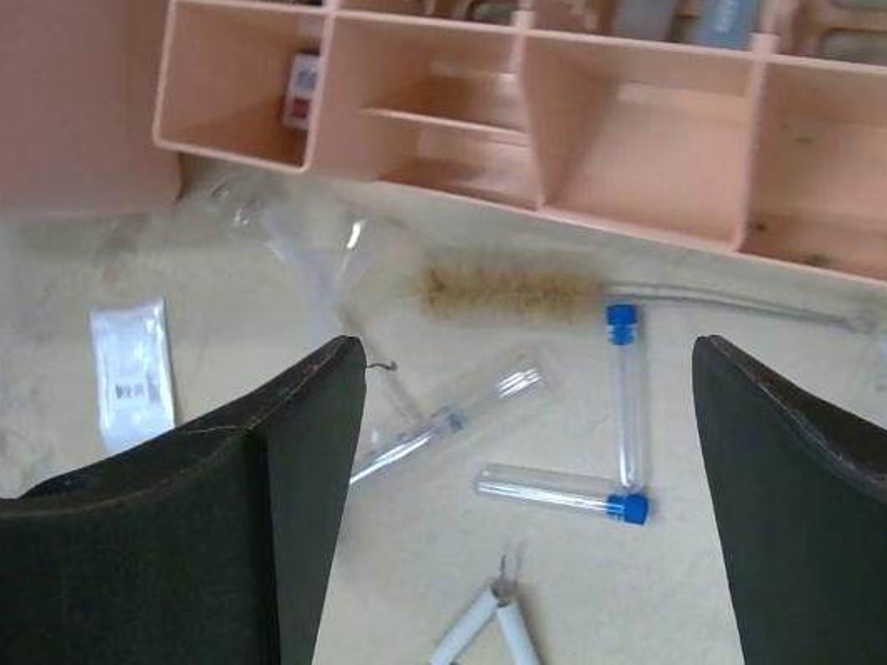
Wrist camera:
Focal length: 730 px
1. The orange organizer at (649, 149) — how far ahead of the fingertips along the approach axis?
143 millimeters
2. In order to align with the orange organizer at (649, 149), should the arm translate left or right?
Right
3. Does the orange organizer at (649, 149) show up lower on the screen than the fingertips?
No
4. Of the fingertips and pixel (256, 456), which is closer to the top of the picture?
The fingertips
